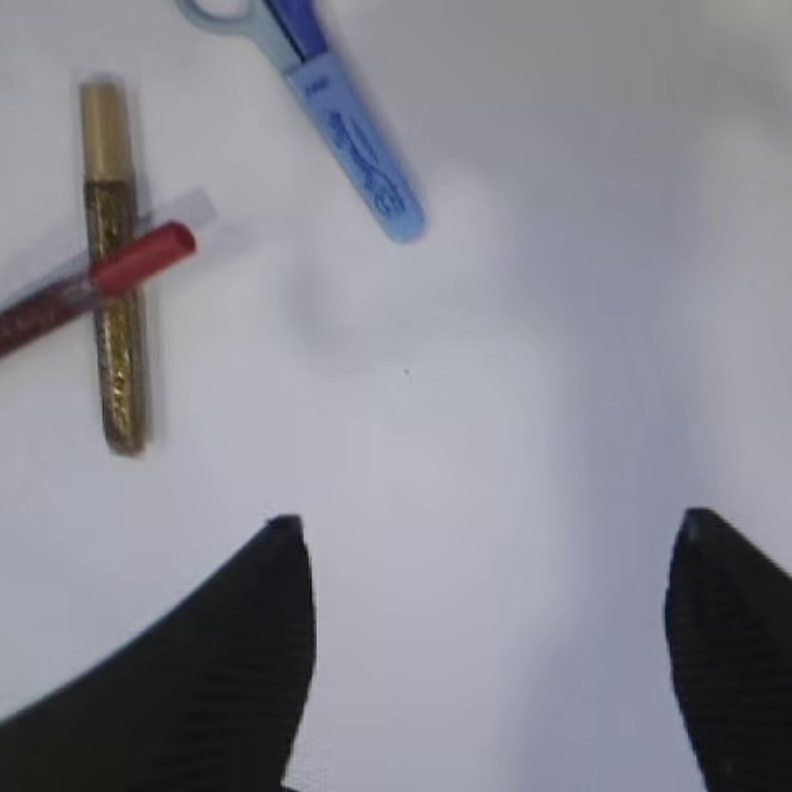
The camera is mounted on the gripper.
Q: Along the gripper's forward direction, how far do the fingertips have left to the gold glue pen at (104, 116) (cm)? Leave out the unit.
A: 18.2
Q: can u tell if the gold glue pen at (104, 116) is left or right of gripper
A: left
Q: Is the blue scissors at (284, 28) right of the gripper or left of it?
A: left
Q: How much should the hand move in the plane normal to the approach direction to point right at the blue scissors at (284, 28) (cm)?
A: left by 6.3, up by 6.3
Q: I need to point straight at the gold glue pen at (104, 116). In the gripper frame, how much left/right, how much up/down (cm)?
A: left by 12.2, up by 3.6
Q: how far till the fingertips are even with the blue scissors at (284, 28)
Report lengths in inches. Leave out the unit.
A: 7.6
